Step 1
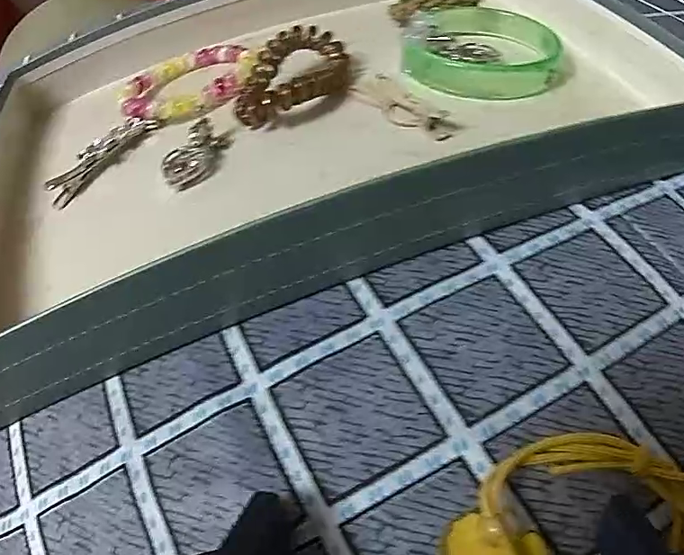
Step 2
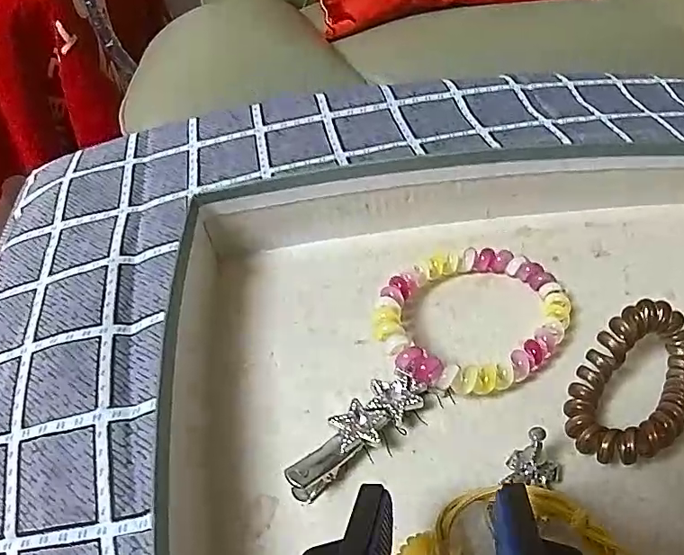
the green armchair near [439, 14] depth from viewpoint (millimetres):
674
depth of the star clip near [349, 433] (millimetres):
158
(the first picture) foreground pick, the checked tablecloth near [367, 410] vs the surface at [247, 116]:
checked tablecloth near [367, 410]
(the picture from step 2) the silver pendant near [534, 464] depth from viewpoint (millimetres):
147
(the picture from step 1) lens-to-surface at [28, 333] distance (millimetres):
129
